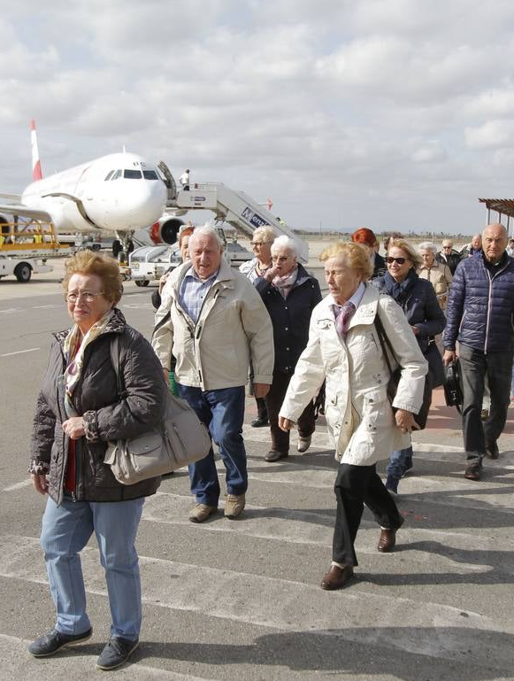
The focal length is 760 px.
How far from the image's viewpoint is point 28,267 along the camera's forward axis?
94.0ft

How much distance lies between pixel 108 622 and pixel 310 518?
1781 millimetres

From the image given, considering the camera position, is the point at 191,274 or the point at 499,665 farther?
the point at 191,274

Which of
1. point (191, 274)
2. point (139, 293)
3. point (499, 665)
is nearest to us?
point (499, 665)

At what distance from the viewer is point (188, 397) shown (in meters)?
5.09

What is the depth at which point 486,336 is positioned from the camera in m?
5.84

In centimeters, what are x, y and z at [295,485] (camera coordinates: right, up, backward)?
(29, -111, -575)

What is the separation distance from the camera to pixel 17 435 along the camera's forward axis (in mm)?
7270

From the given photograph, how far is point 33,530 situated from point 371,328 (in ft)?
8.40

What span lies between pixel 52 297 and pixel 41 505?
17921mm

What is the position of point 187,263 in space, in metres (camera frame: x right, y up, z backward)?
(-0.47, 0.53, -5.17)

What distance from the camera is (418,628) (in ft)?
11.7

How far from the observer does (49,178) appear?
37414mm

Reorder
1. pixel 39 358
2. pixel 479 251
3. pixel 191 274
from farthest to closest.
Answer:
pixel 39 358
pixel 479 251
pixel 191 274

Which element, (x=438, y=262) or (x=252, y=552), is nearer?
(x=252, y=552)

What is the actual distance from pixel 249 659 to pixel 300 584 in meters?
0.79

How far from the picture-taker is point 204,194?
31.6 meters

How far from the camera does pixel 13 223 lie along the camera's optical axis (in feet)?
97.7

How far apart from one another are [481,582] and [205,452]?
1.87 meters

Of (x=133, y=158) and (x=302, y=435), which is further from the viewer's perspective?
(x=133, y=158)

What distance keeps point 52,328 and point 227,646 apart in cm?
1271

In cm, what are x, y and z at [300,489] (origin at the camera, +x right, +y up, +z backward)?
(33, -112, -566)

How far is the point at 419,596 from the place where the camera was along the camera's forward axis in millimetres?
3884
